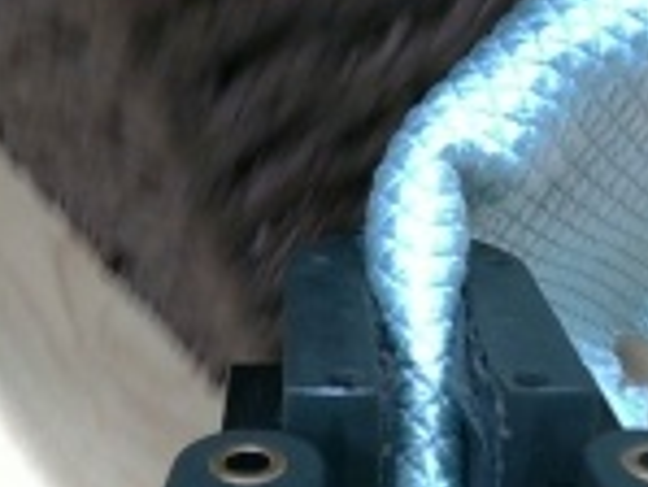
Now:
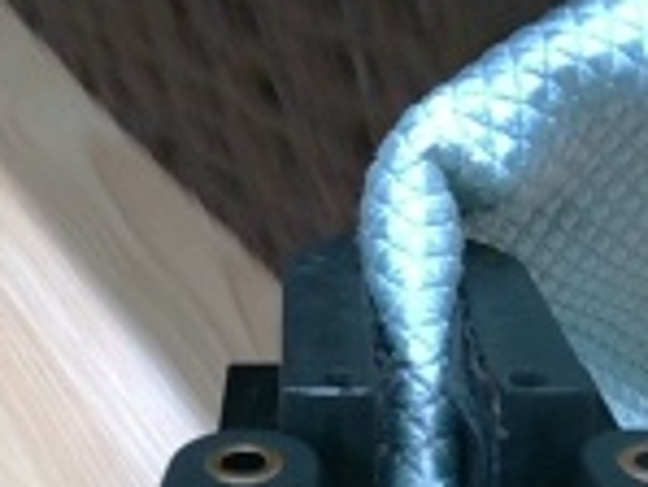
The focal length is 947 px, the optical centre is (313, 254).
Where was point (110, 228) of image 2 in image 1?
out of view
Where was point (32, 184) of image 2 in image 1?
out of view
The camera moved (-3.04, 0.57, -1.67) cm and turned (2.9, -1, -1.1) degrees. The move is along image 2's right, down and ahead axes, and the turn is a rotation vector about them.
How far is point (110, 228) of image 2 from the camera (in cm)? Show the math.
Match in image 1: out of view, so can't triangulate
Estimated depth ≈ 22.5 cm
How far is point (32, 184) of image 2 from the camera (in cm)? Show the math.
Match in image 1: out of view, so can't triangulate
Estimated depth ≈ 23.9 cm
